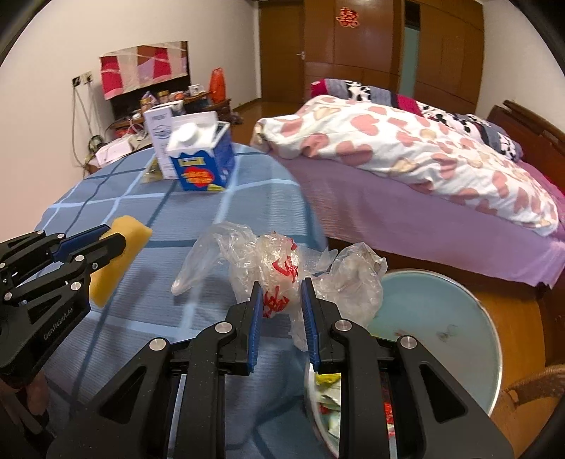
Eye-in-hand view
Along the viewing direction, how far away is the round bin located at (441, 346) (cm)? About 20.8 centimetres
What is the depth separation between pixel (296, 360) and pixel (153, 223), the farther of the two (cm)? About 11.2 centimetres
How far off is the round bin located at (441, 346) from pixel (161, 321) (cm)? About 34.0 centimetres
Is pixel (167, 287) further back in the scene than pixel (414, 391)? Yes
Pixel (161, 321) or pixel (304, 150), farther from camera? Pixel (304, 150)
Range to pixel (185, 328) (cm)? About 15.3 centimetres
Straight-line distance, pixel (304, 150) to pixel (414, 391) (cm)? About 69.0 centimetres
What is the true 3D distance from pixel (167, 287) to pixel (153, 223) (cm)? About 11.8 centimetres
